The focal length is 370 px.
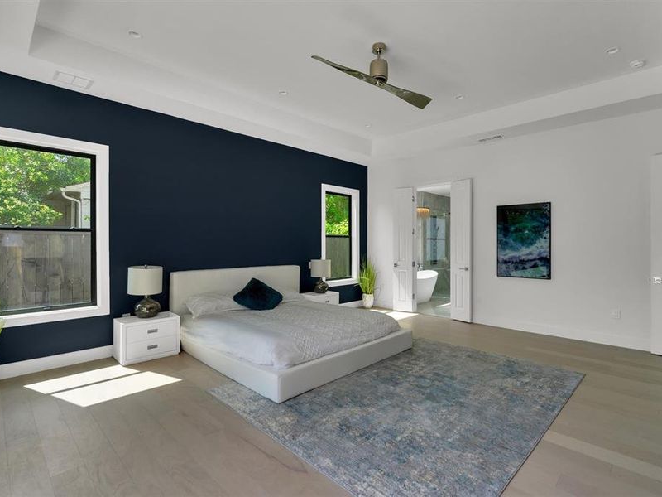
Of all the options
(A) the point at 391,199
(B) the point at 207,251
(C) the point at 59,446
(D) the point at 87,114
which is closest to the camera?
(C) the point at 59,446

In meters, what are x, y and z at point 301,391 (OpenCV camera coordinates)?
(-0.24, 1.20, 3.08)

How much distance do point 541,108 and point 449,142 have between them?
1.34 m

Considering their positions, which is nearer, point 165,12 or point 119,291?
point 165,12

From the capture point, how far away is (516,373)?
3.49 m

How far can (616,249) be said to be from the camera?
4.39 metres

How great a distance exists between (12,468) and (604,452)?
348cm

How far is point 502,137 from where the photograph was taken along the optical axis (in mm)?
5200

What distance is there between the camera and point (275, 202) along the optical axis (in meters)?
5.72

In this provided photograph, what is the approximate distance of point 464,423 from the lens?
2.56m

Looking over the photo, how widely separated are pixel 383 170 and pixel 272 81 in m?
3.33

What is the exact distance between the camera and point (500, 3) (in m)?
2.73

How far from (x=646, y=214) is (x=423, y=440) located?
3960 millimetres

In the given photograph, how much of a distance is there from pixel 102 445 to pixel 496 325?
5027 mm

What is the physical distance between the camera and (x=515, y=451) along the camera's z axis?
222 centimetres

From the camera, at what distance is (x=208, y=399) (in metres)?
3.03

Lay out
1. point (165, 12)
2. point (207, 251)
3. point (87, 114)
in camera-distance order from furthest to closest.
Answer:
point (207, 251) > point (87, 114) > point (165, 12)

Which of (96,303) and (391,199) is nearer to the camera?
(96,303)

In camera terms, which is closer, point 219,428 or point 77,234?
point 219,428

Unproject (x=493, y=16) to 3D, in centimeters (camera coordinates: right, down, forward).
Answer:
(131, -186, 287)

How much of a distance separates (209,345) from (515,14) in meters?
4.04

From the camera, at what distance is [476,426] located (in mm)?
2524

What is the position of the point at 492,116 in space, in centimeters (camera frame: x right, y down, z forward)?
(221, -180, 489)
